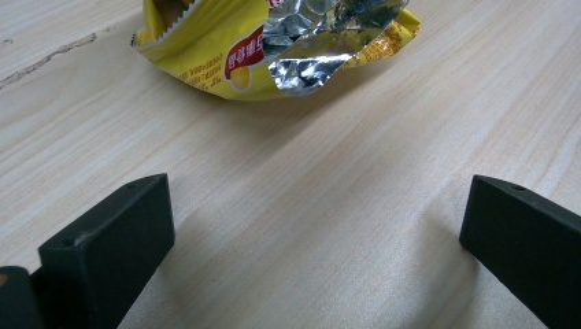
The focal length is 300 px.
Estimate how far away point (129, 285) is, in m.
0.064
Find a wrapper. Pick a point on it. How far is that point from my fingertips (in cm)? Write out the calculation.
Where the fingertips would meet: at (315, 184), depth ≈ 11.4 cm
Wrapper: at (248, 50), depth ≈ 7.3 cm
Forward = object depth - fingertip depth = 7.3 - 11.4 = -4.1 cm
Right of the fingertips ≈ -2.0 cm
Down from the fingertips ≈ -3.6 cm
Distance = √(forward² + right² + down²) = √((-4.1)² + (-2.0)² + (-3.6)²) = 5.8 cm
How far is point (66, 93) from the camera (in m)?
0.124
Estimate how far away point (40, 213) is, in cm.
10.1
